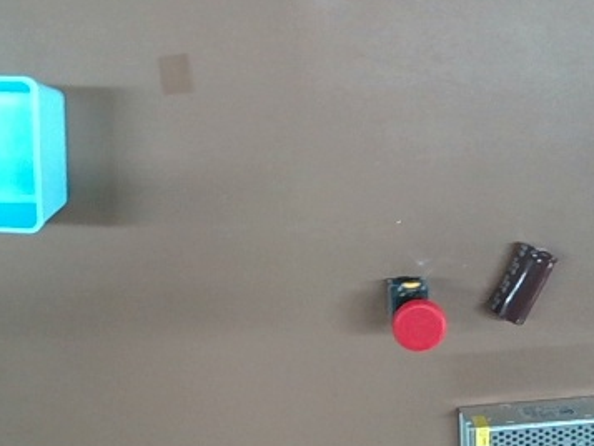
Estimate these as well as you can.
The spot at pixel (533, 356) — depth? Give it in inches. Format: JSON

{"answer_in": 21.4}

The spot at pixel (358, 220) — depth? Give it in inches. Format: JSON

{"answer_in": 20.6}

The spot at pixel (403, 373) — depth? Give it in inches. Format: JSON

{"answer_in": 21.5}

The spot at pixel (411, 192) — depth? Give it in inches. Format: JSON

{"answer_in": 20.4}

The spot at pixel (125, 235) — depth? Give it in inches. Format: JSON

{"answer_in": 20.7}

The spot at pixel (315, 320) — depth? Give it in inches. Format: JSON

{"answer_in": 21.2}

